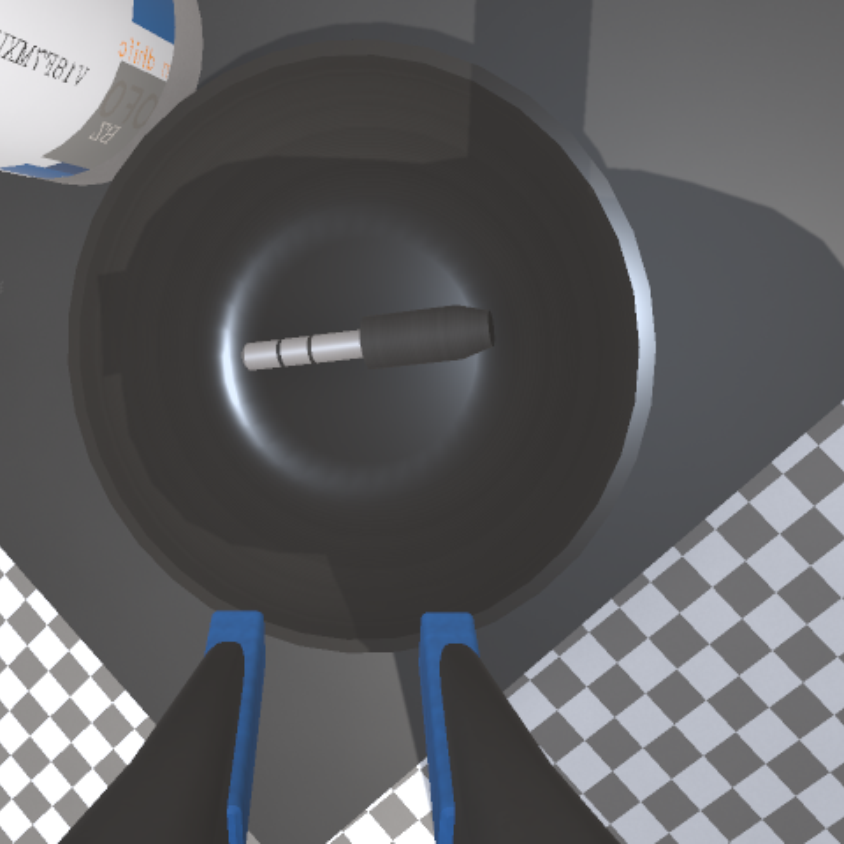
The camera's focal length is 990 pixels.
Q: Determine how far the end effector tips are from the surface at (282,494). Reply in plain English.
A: The fingertips are 0.135 m from the surface at (282,494).
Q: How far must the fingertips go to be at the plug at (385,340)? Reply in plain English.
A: Looks like 0.120 m.
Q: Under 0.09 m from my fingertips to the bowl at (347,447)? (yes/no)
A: No.
